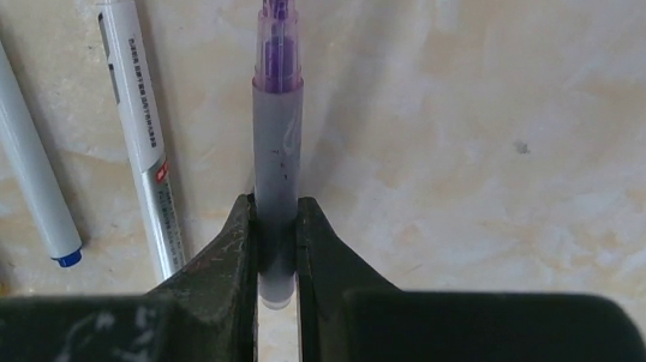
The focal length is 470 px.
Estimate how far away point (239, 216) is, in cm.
11.9
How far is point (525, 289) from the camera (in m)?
0.178
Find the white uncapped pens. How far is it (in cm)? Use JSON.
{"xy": [133, 104], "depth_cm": 12.9}
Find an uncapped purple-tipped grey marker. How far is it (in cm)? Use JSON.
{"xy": [276, 104], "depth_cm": 9.7}
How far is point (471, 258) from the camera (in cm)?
17.0
